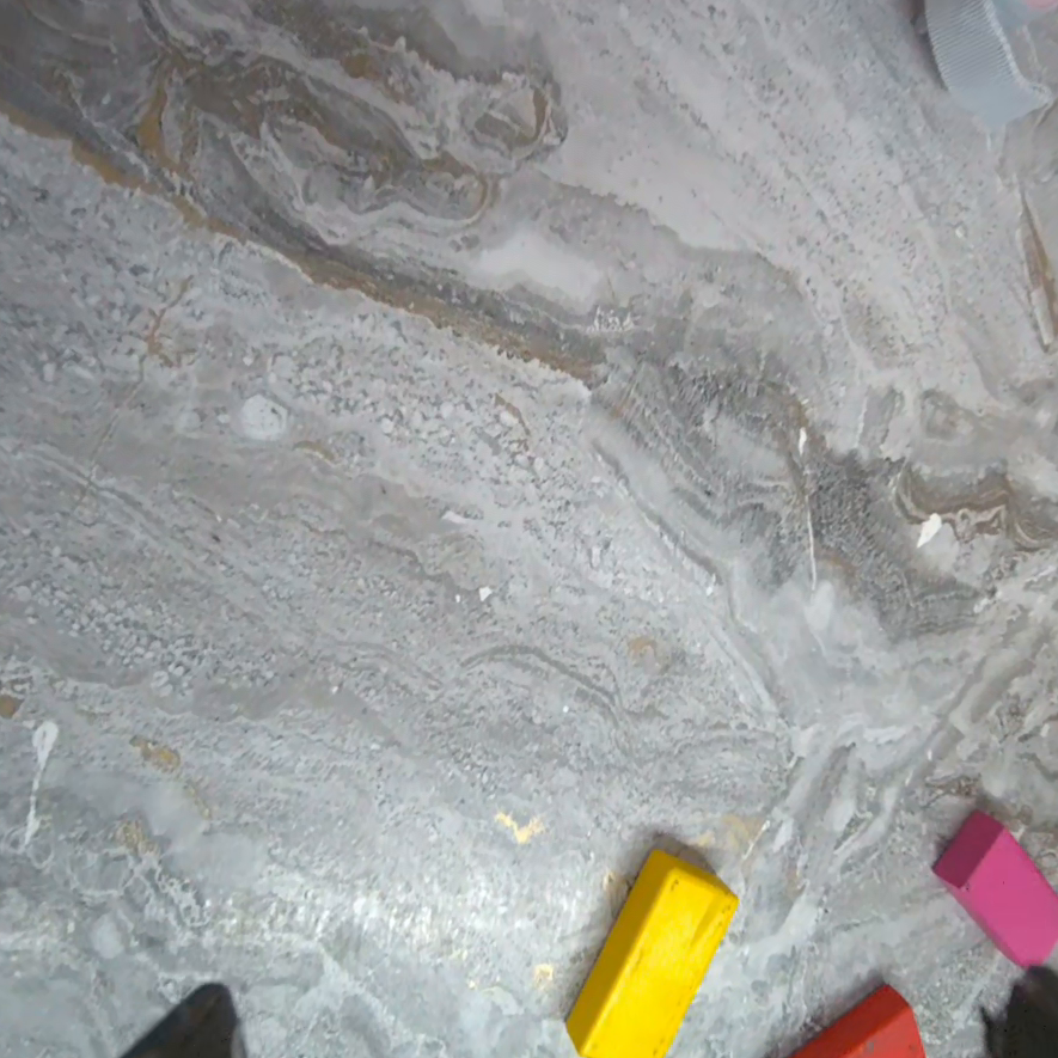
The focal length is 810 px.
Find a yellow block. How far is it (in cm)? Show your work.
Pixel: (624, 1021)
Edges: (603, 944), (696, 989)
Size in pixels = sqrt((696 - 603)^2 + (989 - 944)^2) = 103 px
Actual size ≈ 3.2 cm
Distance from the camera = focal length * actual size / size in pixels = 810 * 3.2 / 103 = 25.2 cm
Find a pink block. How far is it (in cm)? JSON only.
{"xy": [998, 886], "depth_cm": 29.7}
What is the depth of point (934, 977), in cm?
31.3
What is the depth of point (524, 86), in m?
0.210
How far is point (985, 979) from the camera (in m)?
0.324
